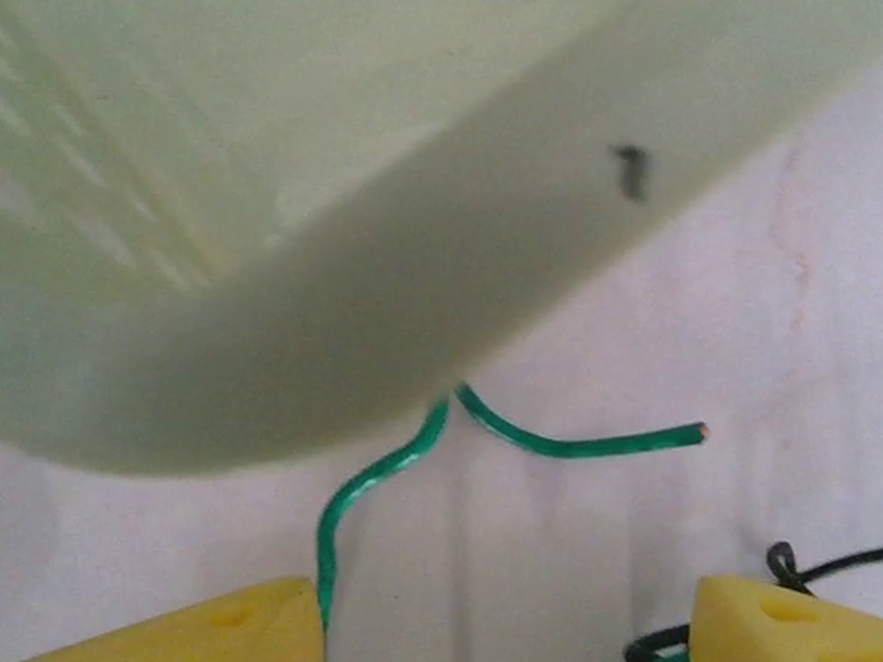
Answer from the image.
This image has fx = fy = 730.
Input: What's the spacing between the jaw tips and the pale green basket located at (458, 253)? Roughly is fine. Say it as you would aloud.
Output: Six centimetres
